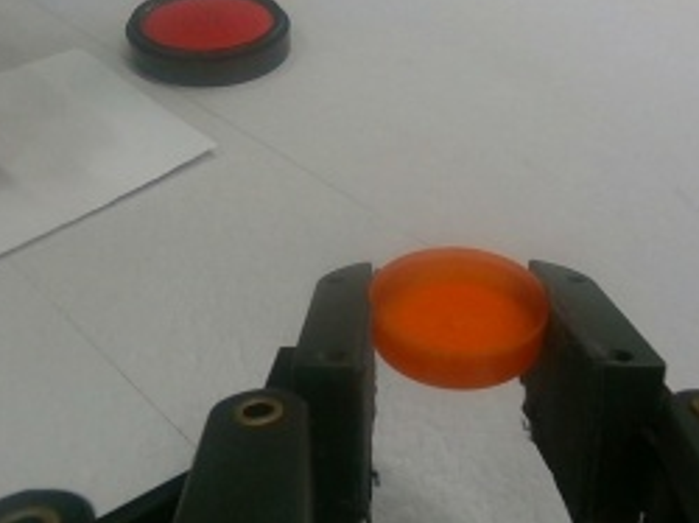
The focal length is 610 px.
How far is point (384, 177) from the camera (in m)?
0.216
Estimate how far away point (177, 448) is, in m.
0.143
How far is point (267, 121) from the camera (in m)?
0.234
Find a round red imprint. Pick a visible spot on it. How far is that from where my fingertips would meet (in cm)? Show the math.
Where the fingertips would meet: at (444, 314), depth ≈ 11.2 cm
Round red imprint: at (197, 20), depth ≈ 26.2 cm
Forward = object depth - fingertip depth = 26.2 - 11.2 = 15.0 cm
Right of the fingertips ≈ -9.5 cm
Down from the fingertips ≈ -11.8 cm
Straight-line distance = √(forward² + right² + down²) = √(15.0² + (-9.5)² + (-11.8)²) = 21.3 cm
